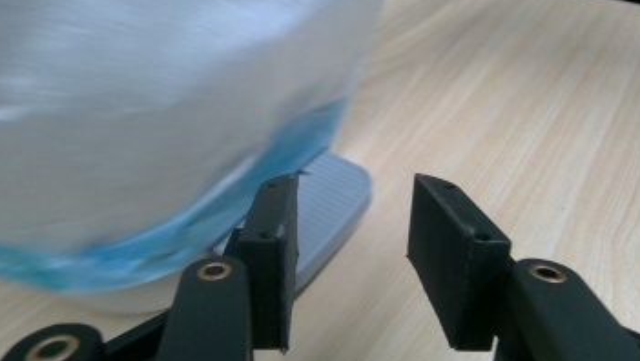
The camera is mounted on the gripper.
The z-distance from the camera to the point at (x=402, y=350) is 14.8cm.
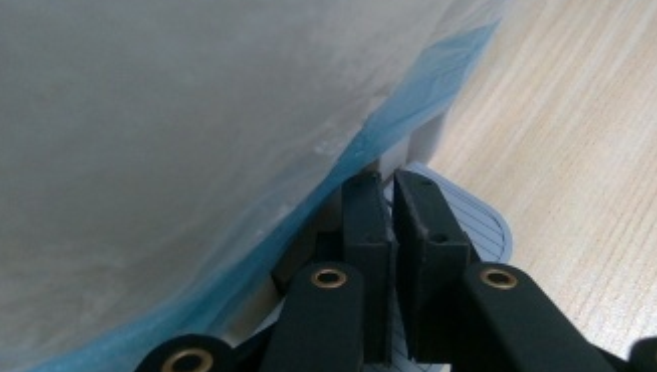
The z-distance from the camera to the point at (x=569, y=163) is 14.0cm.
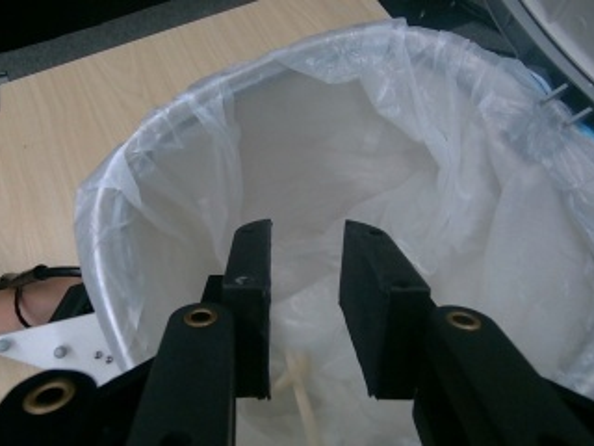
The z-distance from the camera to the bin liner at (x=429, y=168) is 23.9cm.
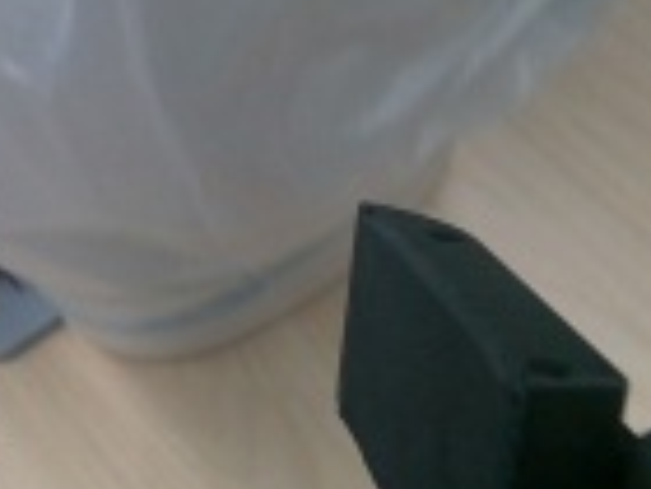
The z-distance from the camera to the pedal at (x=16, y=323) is 35.5cm.
